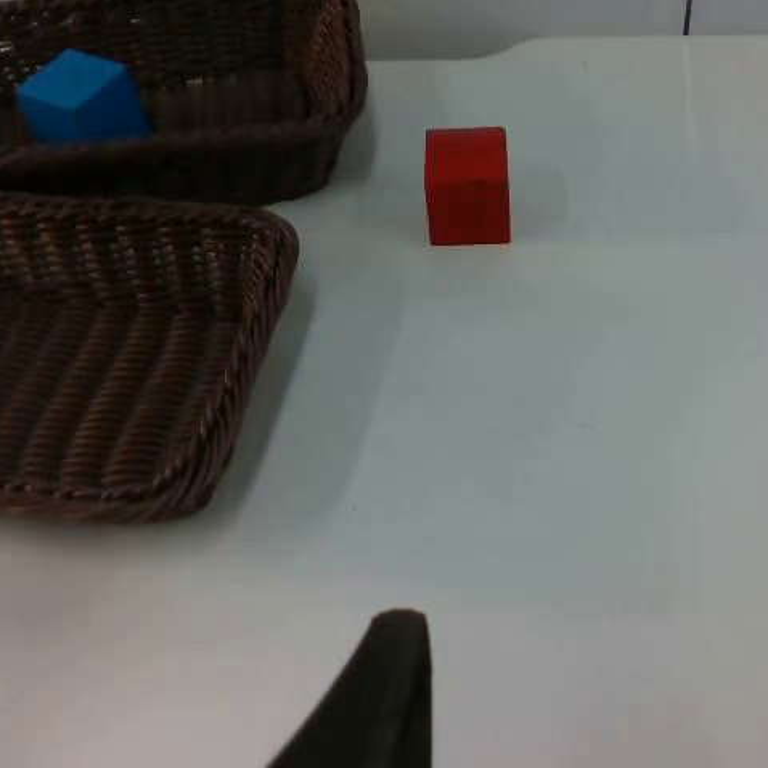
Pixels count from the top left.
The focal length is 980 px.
The length of the red cube is about 6.8 centimetres.
For the red cube, the width is 4.8 centimetres.
